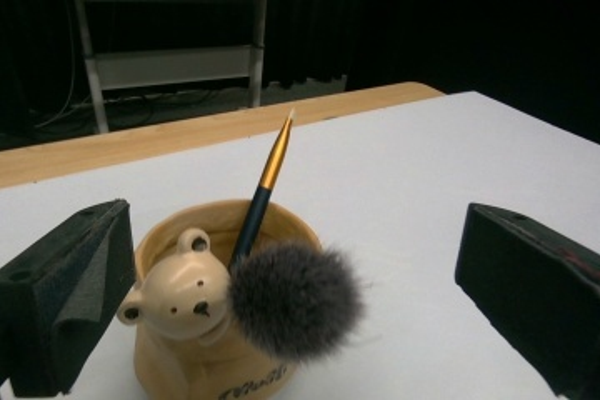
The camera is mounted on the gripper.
The fluffy grey brush has a width of 2.4 cm.
Of the fluffy grey brush and the tan bear pot, the camera is farther from the tan bear pot.
The distance separating the fluffy grey brush at pixel (x=295, y=294) and the tan bear pot at pixel (x=187, y=369) is roughly 8.7 cm.
